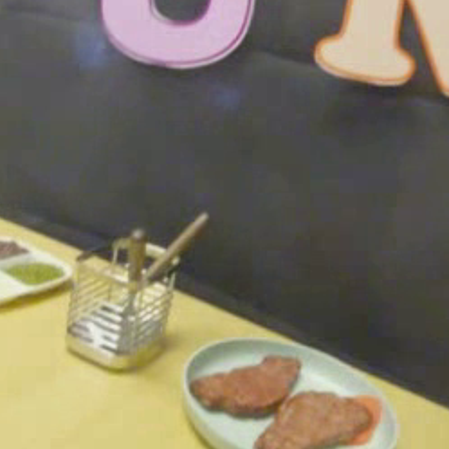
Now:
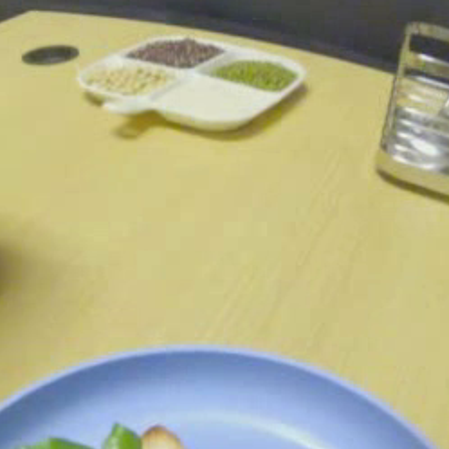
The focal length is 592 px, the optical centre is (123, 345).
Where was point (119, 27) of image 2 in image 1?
out of view
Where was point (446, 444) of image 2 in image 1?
out of view
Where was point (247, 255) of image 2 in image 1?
out of view
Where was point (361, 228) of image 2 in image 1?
[22, 372]
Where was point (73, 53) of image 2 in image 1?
out of view
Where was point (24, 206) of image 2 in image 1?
out of view
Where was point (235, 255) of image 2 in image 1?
out of view
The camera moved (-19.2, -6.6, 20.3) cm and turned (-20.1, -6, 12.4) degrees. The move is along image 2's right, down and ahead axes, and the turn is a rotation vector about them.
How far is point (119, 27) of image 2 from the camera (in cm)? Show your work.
Same point in image 1: out of view, so can't triangulate
Estimated depth ≈ 57.9 cm
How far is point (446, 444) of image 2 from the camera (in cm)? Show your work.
Same point in image 1: out of view, so can't triangulate
Estimated depth ≈ 23.3 cm
